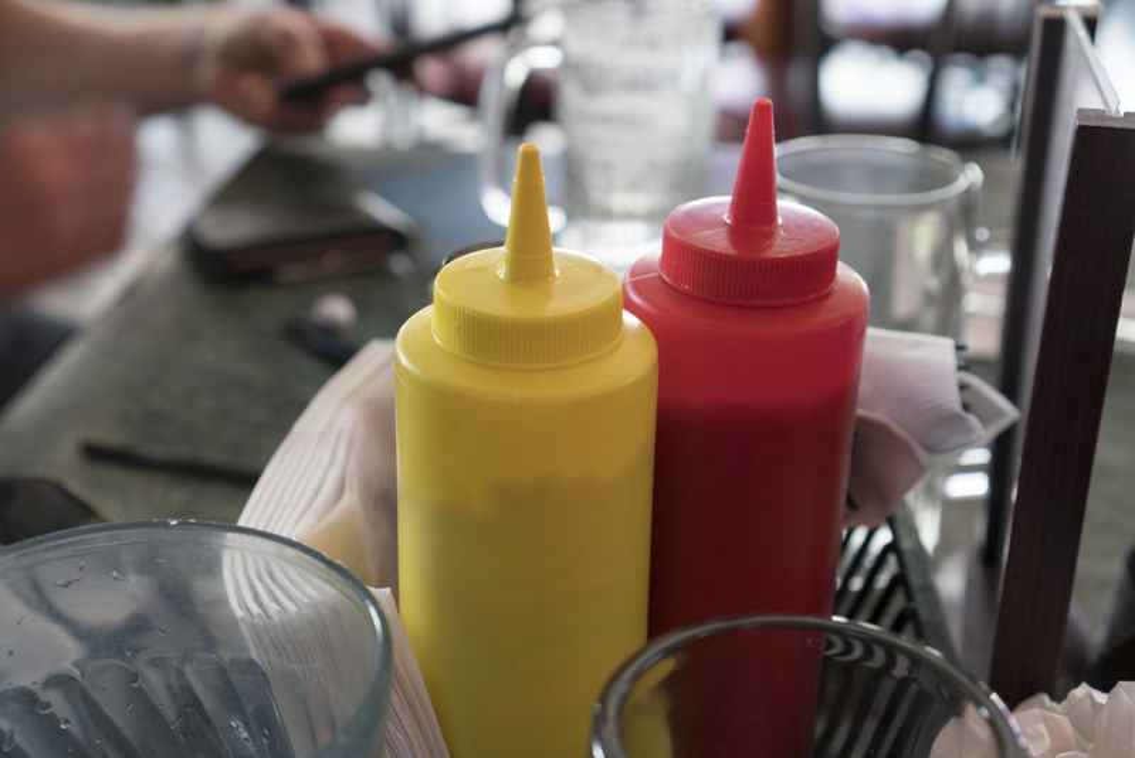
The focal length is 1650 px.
### Out of the white napkin at (914, 418) and the black handheld object at (390, 60), which one is the farther away?
the black handheld object

### What's the actual width across the red bottle cap at (751, 236)? A rough figure will do.
4cm

### How broad is the yellow bottle cap at (527, 293)? A rough figure will do.
4cm

### Measured side to side, is the ketchup bottle at (748, 398) larger than 9cm?
no

### how big is the black handheld object at (390, 60) lengthwise
A rough figure will do.
15cm

